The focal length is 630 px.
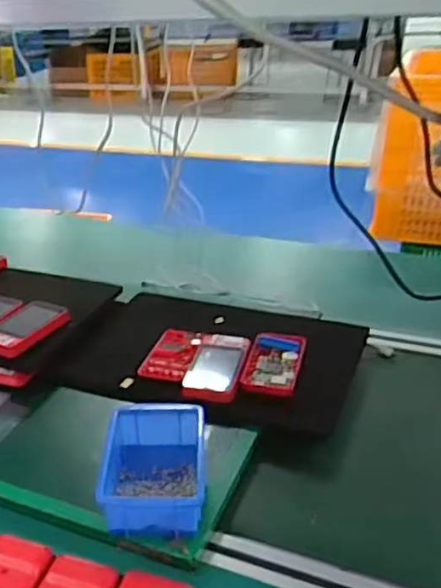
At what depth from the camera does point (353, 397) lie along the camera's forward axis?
2.801 feet

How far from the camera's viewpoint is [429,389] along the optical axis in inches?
30.11

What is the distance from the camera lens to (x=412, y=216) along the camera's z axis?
2.266 meters

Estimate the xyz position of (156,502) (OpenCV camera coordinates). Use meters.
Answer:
(-0.058, 0.191, 0.549)

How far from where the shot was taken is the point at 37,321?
828 mm

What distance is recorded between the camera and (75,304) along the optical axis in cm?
98.1

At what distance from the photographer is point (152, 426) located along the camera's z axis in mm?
670

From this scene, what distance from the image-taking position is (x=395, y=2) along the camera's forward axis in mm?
393

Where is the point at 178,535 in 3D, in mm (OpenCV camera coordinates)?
(-39, 227, 562)

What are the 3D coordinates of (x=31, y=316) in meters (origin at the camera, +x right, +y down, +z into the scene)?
(-0.258, 0.033, 0.836)

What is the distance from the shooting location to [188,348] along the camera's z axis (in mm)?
854

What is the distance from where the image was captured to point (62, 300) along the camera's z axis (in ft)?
3.197
